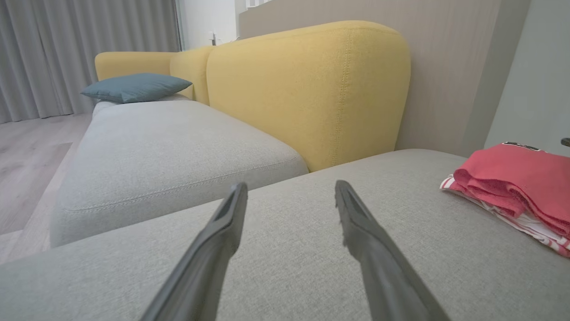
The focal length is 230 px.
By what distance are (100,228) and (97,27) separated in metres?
3.367

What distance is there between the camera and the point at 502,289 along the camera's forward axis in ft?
0.600

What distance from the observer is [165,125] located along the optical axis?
2.498 ft

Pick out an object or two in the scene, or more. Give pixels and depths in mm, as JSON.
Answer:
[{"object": "blue cushion", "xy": [133, 86], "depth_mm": 1324}, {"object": "garment", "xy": [521, 184], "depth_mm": 254}, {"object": "yellow backrest", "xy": [307, 89], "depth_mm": 637}]

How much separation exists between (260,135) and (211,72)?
2.630ft

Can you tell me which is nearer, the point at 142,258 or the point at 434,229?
the point at 142,258

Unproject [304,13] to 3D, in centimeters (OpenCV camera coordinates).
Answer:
(8.9, -67.6, 104.9)

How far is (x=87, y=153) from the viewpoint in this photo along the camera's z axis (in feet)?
1.847

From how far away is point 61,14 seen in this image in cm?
241.0

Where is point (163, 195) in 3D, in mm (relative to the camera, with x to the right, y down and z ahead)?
(-234, 67, 434)

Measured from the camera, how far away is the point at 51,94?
100.94 inches

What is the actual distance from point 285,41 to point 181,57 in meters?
1.495

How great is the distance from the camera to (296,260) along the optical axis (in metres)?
0.214

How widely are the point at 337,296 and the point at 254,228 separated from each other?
0.120 metres

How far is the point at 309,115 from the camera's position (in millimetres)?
647

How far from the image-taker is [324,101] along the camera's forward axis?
594 millimetres

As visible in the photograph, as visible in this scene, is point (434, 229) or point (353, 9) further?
point (353, 9)

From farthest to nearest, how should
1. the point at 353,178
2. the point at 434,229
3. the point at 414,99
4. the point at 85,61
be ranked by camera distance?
the point at 85,61 > the point at 414,99 > the point at 353,178 > the point at 434,229
